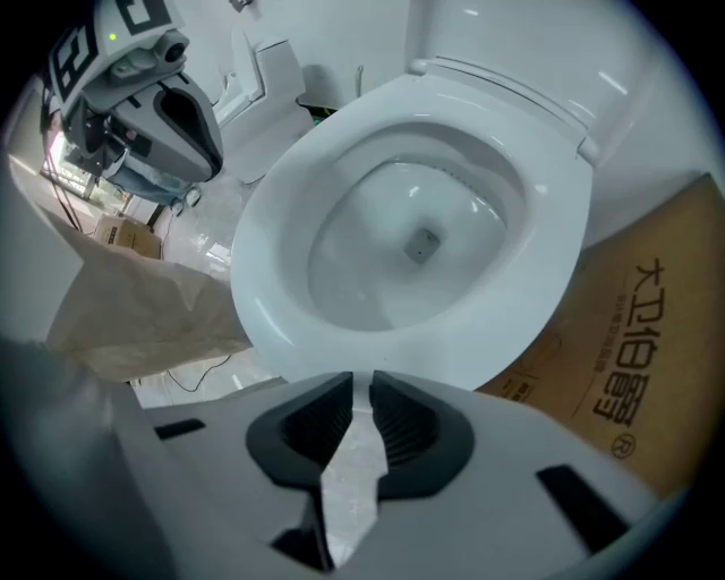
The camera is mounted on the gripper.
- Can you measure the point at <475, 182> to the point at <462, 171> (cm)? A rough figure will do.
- 3 cm.
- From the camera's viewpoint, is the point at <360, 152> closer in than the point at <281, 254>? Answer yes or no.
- No.
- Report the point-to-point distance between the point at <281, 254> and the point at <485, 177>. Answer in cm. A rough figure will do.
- 33 cm.
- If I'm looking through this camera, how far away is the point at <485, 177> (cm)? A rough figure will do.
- 22 cm.
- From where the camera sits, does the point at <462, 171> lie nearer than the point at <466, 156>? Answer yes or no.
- No.
